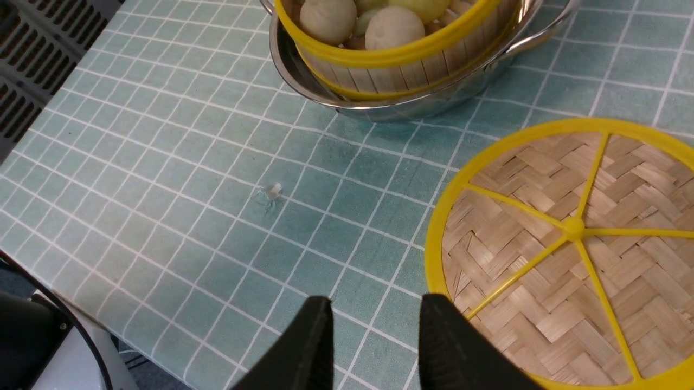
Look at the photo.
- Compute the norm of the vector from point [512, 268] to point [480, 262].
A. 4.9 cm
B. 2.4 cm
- B. 2.4 cm
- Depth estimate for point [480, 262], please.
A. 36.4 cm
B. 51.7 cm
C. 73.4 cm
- A. 36.4 cm
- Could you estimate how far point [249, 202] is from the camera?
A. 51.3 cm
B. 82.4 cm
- A. 51.3 cm
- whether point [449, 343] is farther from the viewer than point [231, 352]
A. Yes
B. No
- B. No
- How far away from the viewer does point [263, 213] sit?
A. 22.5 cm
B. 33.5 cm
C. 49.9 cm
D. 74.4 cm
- C. 49.9 cm
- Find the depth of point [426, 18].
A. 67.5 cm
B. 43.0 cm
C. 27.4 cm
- B. 43.0 cm
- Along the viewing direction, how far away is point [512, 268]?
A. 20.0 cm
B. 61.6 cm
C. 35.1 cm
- C. 35.1 cm
